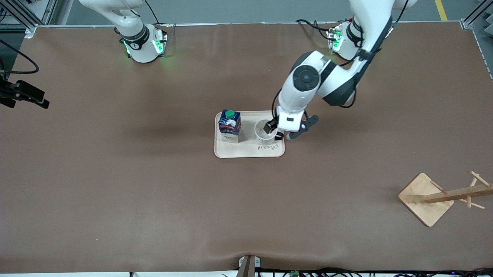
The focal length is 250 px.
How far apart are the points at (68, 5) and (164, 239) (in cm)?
267.4
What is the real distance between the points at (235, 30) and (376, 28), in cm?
86.1
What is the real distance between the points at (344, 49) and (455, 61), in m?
0.566
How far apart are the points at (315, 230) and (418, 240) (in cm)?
38.8
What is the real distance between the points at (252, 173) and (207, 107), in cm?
38.1
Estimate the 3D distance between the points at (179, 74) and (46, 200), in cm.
78.9
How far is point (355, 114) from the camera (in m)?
1.162
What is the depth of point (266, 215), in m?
1.015
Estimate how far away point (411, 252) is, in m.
0.954
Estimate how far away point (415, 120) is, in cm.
115.0
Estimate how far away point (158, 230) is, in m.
1.004
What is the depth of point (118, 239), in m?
0.995
